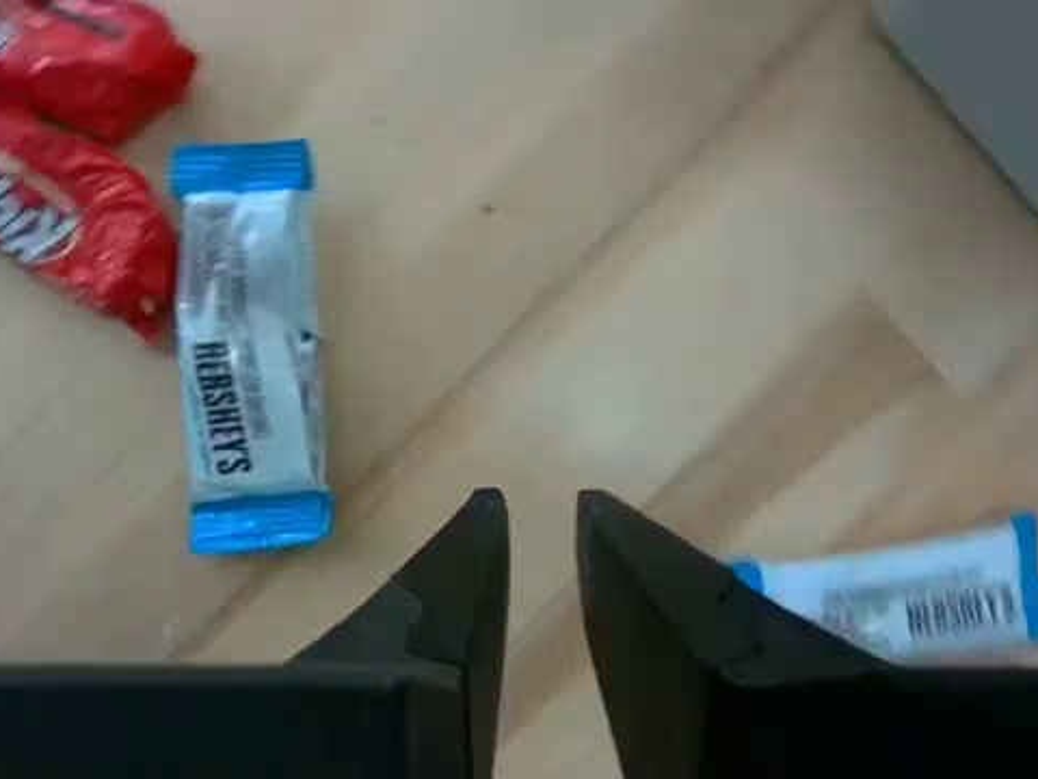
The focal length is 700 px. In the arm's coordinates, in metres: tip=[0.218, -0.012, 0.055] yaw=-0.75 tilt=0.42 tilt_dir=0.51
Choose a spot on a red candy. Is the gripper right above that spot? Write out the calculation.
Red candy: at (37, 191)
Going straight down, the gripper lands at: (485, 485)
Offset right in the picture: about -0.101 m
Offset up in the picture: about 0.067 m
Picture right, in the arm's axes = (cos(yaw), sin(yaw)) = (cos(-0.75), sin(-0.75)) = (0.732, -0.682)
Picture up, in the arm's axes = (-sin(yaw), cos(yaw)) = (0.682, 0.732)
Move = offset right * picture right + offset up * picture up = -0.101 * (0.732, -0.682) + 0.067 * (0.682, 0.732) = (-0.028, 0.118) m
Target = tip + move = (0.218, -0.012) + (-0.028, 0.118) = (0.190, 0.106) m
Distance to move = sqrt((-0.028)^2 + 0.118^2) = 0.121 m
Lined up (within 0.02 m)? 0.121 >= 0.02, so no
